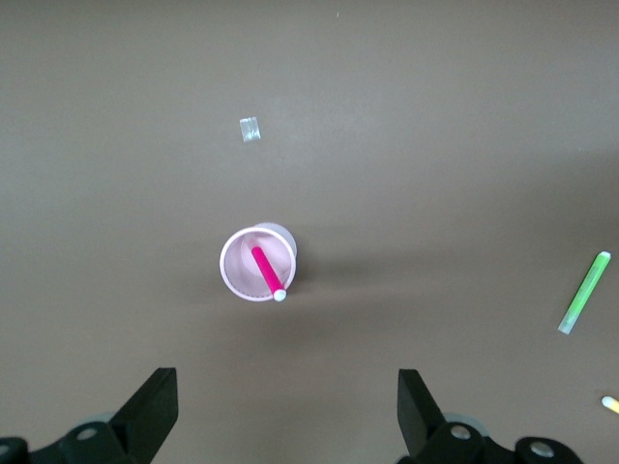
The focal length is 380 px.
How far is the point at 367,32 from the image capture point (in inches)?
19.76

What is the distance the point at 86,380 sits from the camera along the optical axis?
56.6 cm

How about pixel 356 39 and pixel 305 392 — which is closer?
pixel 356 39

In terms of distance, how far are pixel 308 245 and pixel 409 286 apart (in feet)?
0.527

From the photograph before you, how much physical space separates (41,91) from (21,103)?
3.3 cm

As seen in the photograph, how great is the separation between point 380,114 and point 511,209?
23.1cm

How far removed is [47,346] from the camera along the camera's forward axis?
1.832 feet

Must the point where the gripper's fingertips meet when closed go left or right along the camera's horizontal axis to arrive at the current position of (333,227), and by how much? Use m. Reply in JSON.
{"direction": "right", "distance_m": 0.040}

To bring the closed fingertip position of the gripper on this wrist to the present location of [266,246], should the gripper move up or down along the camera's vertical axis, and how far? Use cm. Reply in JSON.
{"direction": "up", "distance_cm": 4.9}

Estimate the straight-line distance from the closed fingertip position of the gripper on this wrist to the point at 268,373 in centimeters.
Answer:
43.0

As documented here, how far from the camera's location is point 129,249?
1.771ft

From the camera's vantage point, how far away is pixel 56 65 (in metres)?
0.506

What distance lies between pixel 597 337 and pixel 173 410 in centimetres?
64.0

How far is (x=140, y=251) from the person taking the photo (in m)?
0.540

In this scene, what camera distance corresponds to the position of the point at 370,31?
0.502 metres

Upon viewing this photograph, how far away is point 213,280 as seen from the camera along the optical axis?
0.546 meters

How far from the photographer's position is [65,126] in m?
0.517

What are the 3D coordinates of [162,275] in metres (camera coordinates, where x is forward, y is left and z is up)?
(0.545, 0.218, -0.058)

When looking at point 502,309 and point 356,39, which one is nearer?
point 356,39

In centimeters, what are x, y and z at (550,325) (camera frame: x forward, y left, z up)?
(55.6, -35.7, -13.3)

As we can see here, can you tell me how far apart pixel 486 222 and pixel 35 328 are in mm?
683

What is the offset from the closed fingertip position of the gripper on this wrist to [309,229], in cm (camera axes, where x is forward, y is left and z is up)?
(37.3, -0.5, 7.2)

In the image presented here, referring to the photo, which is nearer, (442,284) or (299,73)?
(299,73)

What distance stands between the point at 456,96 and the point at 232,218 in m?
0.356

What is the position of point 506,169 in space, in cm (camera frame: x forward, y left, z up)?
(52.7, -27.4, 9.4)
